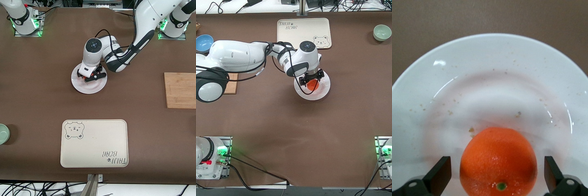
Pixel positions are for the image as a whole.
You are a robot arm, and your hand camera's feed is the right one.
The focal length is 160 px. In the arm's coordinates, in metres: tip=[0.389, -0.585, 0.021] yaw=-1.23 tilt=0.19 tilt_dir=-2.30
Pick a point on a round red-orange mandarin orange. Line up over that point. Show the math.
Round red-orange mandarin orange: pixel (498, 161)
Spot straight below the gripper: (498, 159)
Offset right in the image ≈ 0.000 m
Offset up in the image ≈ 0.022 m
Image right, in the arm's axes = (cos(yaw), sin(yaw)) = (cos(-1.23), sin(-1.23)) = (0.334, -0.942)
Image up, in the arm's axes = (-sin(yaw), cos(yaw)) = (0.942, 0.334)
Move = offset right × image right + offset up × image up = 0.000 × (0.334, -0.942) + 0.022 × (0.942, 0.334) = (0.021, 0.007) m
Target = tip + move = (0.389, -0.585) + (0.021, 0.007) = (0.410, -0.578) m
Length of the move = √(0.021² + 0.007²) = 0.022 m
Lined up already (within 0.02 m)? 0.022 ≥ 0.02, so no
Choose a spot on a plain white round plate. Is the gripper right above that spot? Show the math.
Plain white round plate: pixel (425, 102)
Spot straight below the gripper: (498, 159)
Offset right in the image ≈ -0.070 m
Offset up in the image ≈ 0.061 m
Image right, in the arm's axes = (cos(yaw), sin(yaw)) = (cos(-1.23), sin(-1.23)) = (0.334, -0.942)
Image up, in the arm's axes = (-sin(yaw), cos(yaw)) = (0.942, 0.334)
Move = offset right × image right + offset up × image up = -0.070 × (0.334, -0.942) + 0.061 × (0.942, 0.334) = (0.034, 0.086) m
Target = tip + move = (0.389, -0.585) + (0.034, 0.086) = (0.423, -0.499) m
Length of the move = √(0.034² + 0.086²) = 0.092 m
Lined up (within 0.02 m)? 0.092 ≥ 0.02, so no
